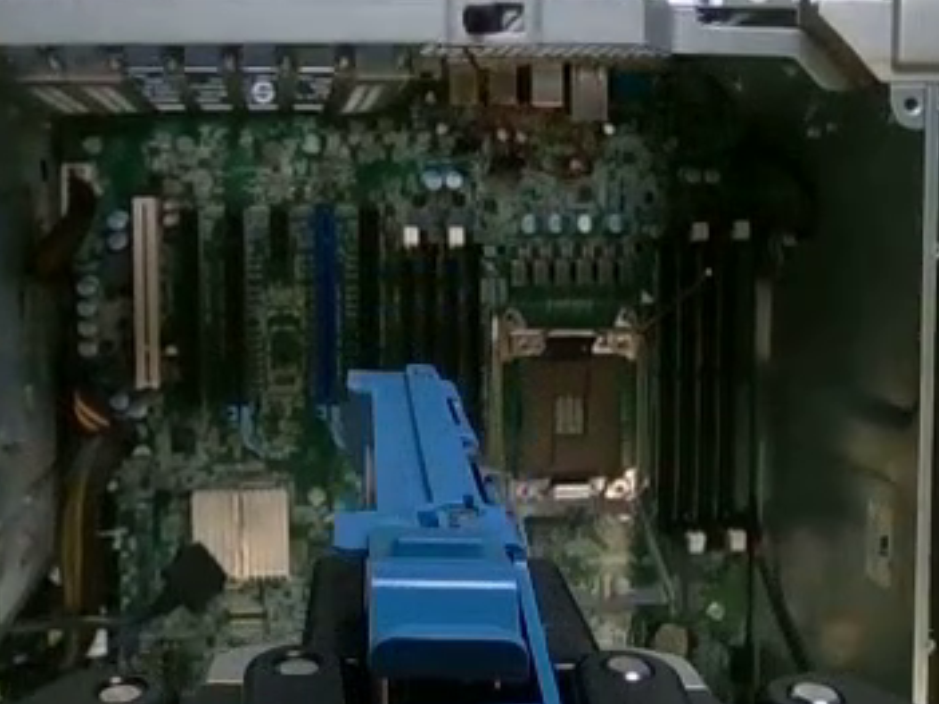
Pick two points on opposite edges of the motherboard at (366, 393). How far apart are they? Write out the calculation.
Physical size ≈ 31.7 cm
Edges: (70, 393), (739, 393)
Size in pixels = 739 - 70 = 669 px
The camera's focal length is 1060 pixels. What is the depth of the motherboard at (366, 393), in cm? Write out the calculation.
Distance = focal length × physical size / size in pixels = 1060 × 31.7 / 669 = 50.2 cm
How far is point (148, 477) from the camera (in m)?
0.495
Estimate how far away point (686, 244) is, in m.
0.504
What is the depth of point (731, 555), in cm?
52.0
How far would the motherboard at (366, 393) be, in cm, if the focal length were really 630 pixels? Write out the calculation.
Distance = focal length × physical size / size in pixels = 630 × 31.7 / 669 = 29.9 cm
